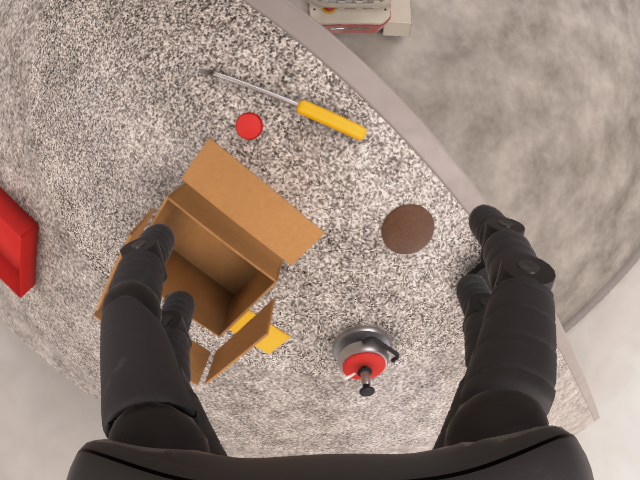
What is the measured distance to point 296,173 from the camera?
1.285 feet

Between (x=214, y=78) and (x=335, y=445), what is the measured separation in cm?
91.7

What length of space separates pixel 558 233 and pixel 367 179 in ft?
5.634

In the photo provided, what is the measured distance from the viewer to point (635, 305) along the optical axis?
1.313 metres

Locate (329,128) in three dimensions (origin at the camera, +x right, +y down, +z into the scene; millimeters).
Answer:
(12, -139, 364)

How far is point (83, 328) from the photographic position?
1.812 feet

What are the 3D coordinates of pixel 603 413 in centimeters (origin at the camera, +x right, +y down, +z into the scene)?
(182.4, 111.6, 111.9)

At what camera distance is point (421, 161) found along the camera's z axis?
1.250 ft

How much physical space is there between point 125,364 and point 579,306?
2683 millimetres

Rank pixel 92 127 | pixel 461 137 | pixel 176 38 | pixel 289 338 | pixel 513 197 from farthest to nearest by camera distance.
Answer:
pixel 513 197, pixel 461 137, pixel 289 338, pixel 92 127, pixel 176 38

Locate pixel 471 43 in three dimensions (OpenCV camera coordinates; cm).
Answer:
(65.9, -85.5, 102.2)

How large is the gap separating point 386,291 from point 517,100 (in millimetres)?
1279

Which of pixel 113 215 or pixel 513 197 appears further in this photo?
pixel 513 197

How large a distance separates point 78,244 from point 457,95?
1413mm

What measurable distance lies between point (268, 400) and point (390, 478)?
0.705m

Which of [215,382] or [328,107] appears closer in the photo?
[328,107]

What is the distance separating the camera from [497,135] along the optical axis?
1.209 metres

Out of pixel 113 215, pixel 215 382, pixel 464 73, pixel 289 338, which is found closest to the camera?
pixel 113 215

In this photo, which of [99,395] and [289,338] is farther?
[99,395]

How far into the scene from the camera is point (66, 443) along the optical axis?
833 millimetres

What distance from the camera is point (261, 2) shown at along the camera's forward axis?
28.6 centimetres

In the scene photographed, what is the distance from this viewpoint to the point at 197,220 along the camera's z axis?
1.033 feet

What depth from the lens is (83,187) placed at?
1.298 ft
